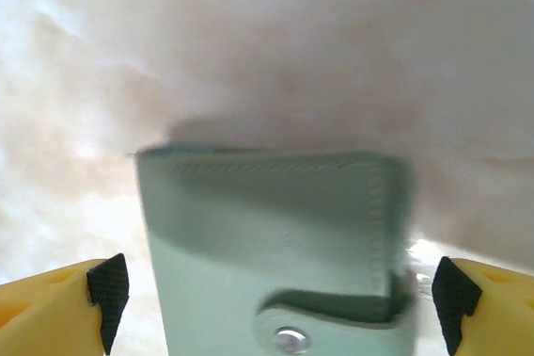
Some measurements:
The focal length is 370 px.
In the camera on the hand, the silver snap at column 292, row 341 is how much up or down from the gripper center line? Tell me briefly. 0.018 metres down in the wrist view.
With a tolerance of 0.02 metres, is the gripper pointed at the sage-green wallet at column 278, row 246? Yes
Lateral shift needed to align the end effector with the silver snap at column 292, row 341? Tell me briefly. Something like 0.004 metres right.
